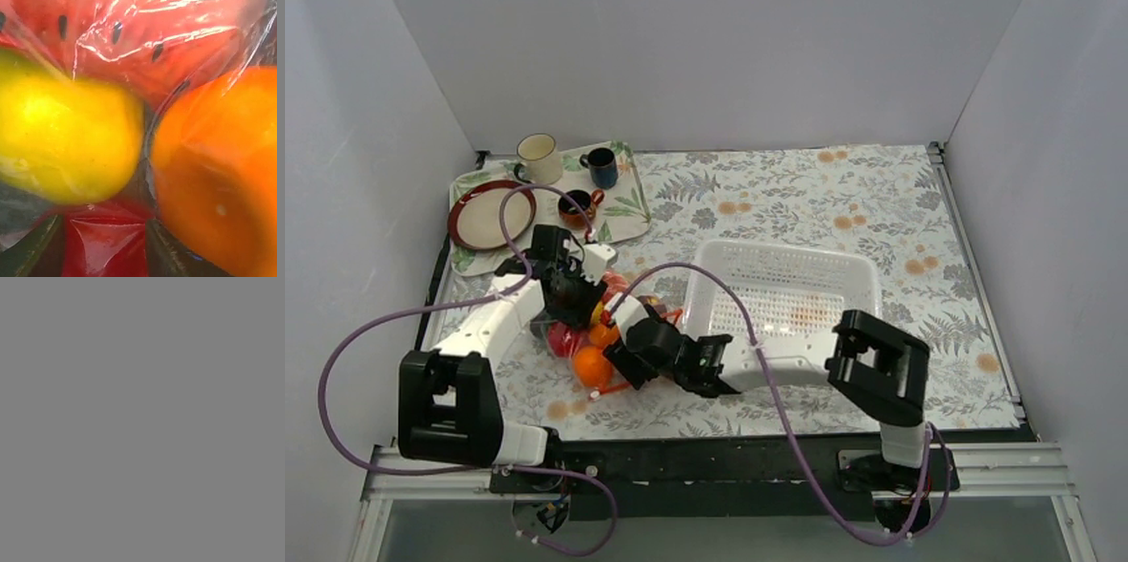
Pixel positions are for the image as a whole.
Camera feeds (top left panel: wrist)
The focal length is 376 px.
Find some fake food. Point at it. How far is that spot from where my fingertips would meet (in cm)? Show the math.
Where the fingertips would meet: at (103, 225), depth ≈ 14.9 cm
Fake food: at (58, 139), depth ≈ 12.1 cm
Ahead = object depth - fingertip depth = 12.1 - 14.9 = -2.8 cm
Right of the fingertips ≈ -1.4 cm
Down from the fingertips ≈ -3.1 cm
Total distance = sqrt(ahead^2 + right^2 + down^2) = sqrt((-2.8)^2 + (-1.4)^2 + (-3.1)^2) = 4.4 cm
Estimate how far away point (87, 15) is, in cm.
11.6
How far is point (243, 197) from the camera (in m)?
0.117
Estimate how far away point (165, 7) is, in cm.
11.7
